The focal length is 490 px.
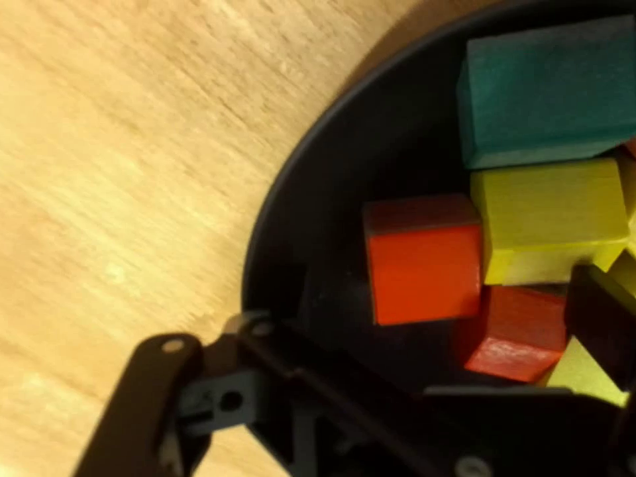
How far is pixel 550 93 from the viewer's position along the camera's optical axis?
0.116m

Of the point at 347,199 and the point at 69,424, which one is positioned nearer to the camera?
the point at 347,199

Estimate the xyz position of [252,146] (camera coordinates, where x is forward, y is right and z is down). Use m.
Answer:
(0.181, -0.024, -0.034)

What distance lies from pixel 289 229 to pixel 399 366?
8.5 centimetres

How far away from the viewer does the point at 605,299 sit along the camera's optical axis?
13.2 centimetres

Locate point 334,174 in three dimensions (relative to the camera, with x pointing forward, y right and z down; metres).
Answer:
(0.152, 0.005, -0.020)

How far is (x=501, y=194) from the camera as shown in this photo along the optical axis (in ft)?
0.459

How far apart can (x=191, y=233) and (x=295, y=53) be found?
8.3 cm

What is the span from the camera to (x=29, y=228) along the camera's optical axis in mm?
209

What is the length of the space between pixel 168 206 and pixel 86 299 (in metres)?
0.064

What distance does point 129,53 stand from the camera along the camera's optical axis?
171 millimetres

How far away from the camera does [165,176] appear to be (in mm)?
191

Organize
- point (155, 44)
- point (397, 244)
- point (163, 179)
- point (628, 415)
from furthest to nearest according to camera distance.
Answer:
point (163, 179) → point (155, 44) → point (397, 244) → point (628, 415)

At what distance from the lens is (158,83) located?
0.573 ft

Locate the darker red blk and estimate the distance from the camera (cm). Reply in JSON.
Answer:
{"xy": [516, 335], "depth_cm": 15.3}

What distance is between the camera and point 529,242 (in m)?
0.137

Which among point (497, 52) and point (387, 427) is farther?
point (497, 52)

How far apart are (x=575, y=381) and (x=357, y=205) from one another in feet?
0.313
